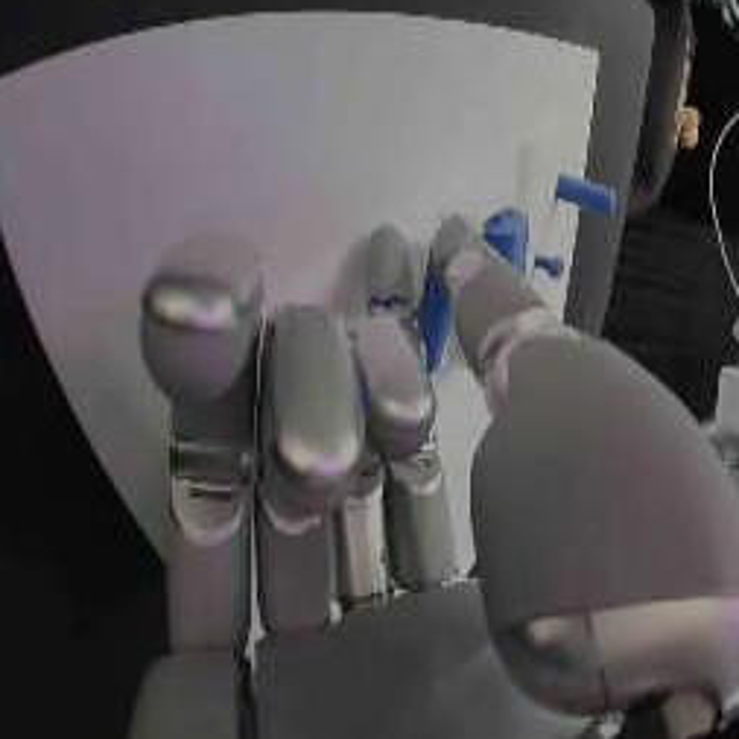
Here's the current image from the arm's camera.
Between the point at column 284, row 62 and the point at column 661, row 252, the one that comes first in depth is the point at column 284, row 62.
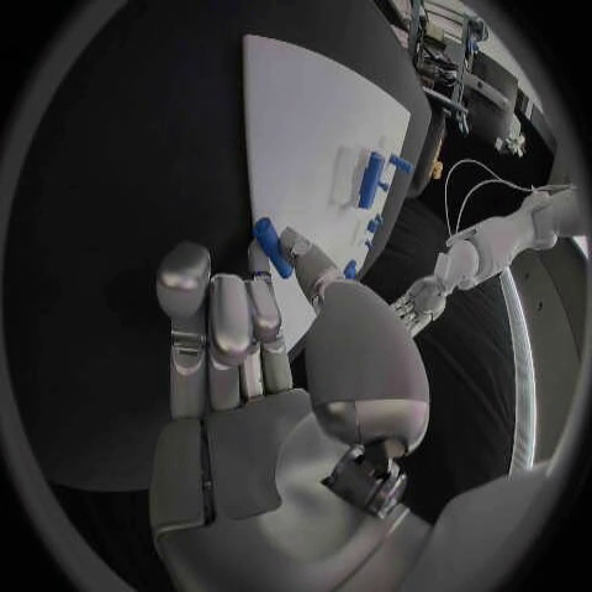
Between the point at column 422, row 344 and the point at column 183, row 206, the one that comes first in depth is the point at column 183, row 206.
